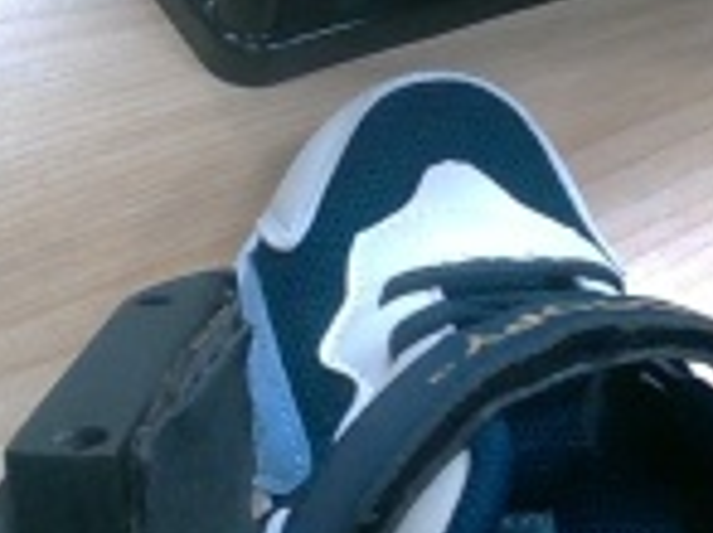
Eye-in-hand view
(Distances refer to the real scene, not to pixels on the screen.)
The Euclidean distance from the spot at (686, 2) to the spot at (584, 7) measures 39 mm.
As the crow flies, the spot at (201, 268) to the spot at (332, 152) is 50 mm.
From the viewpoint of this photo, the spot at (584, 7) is 334 mm away.
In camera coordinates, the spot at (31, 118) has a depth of 264 mm.
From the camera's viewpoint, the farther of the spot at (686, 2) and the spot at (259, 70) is the spot at (686, 2).
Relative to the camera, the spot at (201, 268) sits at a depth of 247 mm.
